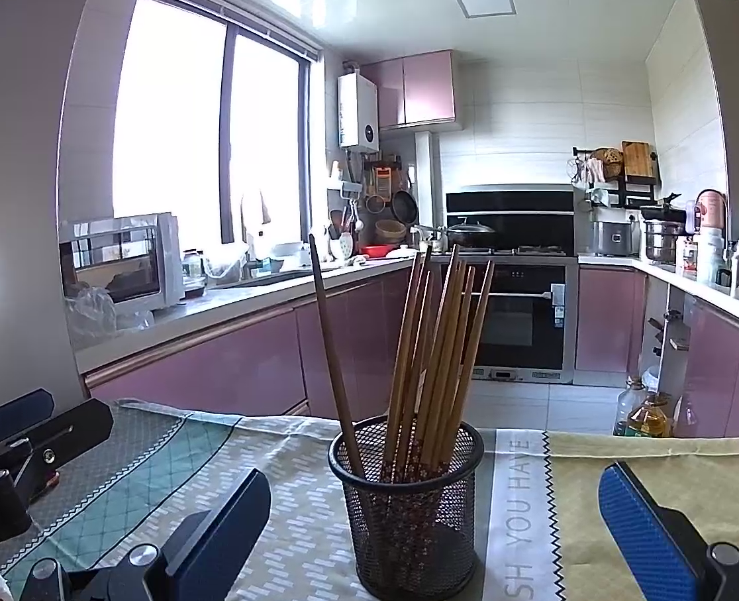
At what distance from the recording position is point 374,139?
2.697 meters

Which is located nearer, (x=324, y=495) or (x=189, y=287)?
(x=324, y=495)

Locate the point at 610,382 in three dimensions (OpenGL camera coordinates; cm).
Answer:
(143.3, -45.8, -208.4)

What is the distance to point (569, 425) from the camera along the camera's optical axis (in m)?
1.736

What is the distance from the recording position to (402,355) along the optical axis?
0.261m

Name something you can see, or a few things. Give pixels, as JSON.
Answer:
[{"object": "black mesh holder", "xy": [414, 516]}]

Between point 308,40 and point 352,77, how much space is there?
0.405m

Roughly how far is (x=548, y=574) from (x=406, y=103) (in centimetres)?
290.5

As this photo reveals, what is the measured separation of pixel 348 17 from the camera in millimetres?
1994

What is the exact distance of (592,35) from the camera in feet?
6.248

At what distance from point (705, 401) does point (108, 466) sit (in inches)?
53.59

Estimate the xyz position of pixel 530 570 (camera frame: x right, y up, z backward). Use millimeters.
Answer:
(100, -174, -206)

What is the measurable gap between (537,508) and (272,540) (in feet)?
0.688

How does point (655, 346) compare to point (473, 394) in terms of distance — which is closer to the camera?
point (655, 346)

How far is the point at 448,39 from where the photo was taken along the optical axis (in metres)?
2.282

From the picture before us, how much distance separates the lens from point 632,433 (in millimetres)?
1257

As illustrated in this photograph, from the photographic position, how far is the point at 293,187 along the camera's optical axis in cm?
243.2

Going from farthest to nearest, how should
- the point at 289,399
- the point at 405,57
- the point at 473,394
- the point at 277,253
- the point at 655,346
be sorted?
the point at 405,57
the point at 473,394
the point at 277,253
the point at 655,346
the point at 289,399
